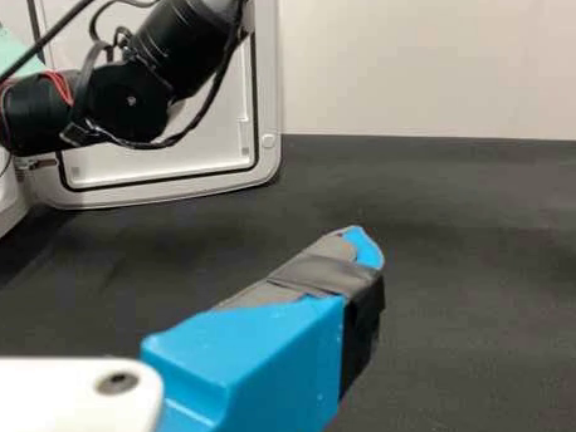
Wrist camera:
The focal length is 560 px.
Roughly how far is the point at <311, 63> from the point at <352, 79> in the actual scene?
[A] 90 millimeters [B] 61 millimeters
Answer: B
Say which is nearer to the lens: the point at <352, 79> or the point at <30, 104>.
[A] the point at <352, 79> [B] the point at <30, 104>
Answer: B
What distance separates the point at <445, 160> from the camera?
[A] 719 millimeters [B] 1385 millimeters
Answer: A
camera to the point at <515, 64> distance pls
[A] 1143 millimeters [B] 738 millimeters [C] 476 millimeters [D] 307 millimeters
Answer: B
